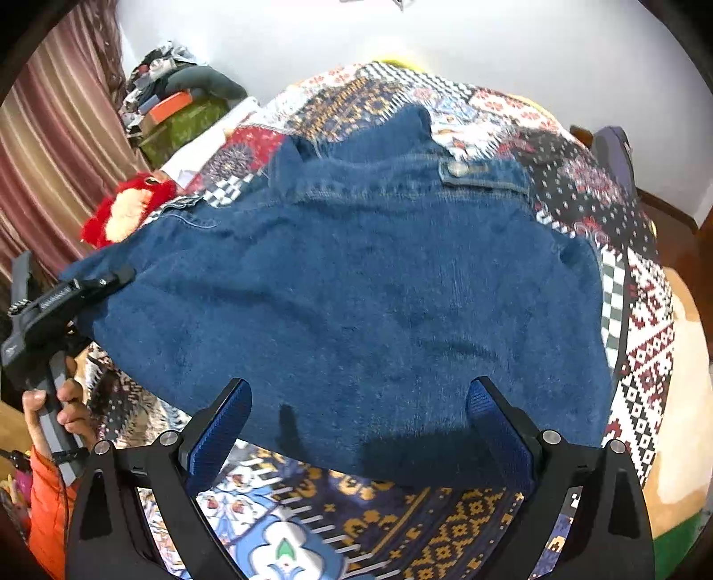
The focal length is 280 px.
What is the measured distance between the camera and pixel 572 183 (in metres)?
0.237

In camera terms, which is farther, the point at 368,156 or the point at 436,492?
the point at 368,156

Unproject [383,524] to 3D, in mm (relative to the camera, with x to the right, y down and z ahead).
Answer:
(14, 140, 129)

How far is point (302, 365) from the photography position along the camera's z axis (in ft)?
0.553

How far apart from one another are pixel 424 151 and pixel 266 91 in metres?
1.572

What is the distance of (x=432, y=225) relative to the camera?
0.180 metres

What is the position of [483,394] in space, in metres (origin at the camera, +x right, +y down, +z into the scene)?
(0.048, 0.037, 0.095)

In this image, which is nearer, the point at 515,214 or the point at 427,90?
the point at 515,214

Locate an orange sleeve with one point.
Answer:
(48,499)

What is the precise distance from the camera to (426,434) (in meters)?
0.136

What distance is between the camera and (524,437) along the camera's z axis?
6.5 cm

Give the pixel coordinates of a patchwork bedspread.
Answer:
[642, 339]

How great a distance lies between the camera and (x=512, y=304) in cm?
15.0

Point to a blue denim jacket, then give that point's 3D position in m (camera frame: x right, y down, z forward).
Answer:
[356,276], at (-0.003, -0.017, 0.190)

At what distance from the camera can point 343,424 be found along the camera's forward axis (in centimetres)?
14.8

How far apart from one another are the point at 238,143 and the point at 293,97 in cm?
16.7

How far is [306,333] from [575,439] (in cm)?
19.9

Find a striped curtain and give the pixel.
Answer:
(58, 134)

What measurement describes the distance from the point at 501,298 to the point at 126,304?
322mm

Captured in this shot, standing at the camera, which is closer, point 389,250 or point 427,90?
point 389,250

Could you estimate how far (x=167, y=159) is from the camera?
1.152m

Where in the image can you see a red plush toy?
(129, 209)
